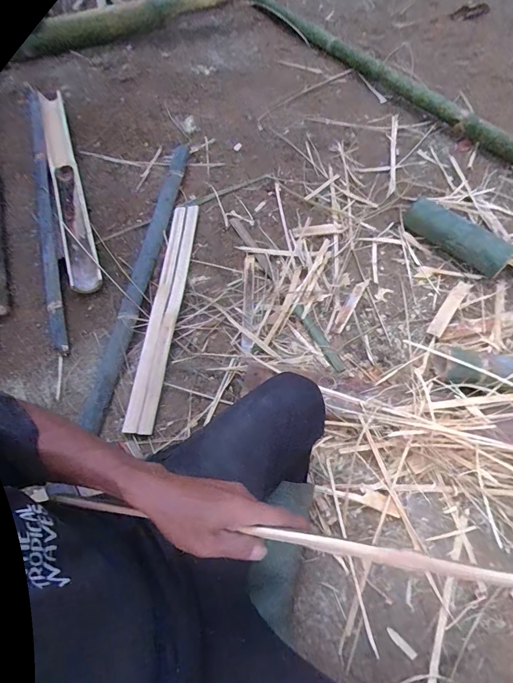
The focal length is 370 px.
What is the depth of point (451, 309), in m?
0.86
